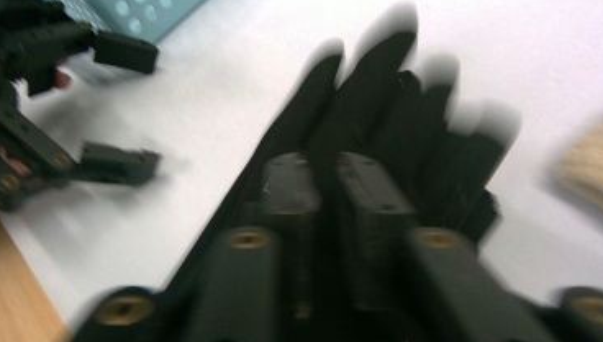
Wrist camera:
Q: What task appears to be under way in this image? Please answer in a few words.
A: Handling black handwear with grippers.
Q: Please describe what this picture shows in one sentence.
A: Black glove fingers lie on a white surface beneath a dark gripper, with another gripper at the left, part of a teal perforated container at the top left, and a blurry beige object at the right edge.
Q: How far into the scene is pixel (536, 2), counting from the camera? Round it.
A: 21 cm
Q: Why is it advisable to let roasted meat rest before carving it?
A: Resting helps the meat retain more of its juices when it is cut.
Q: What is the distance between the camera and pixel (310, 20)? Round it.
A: 24 cm
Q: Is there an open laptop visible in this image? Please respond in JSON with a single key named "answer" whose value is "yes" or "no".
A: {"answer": "no"}
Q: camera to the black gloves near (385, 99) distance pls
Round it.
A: 19 cm
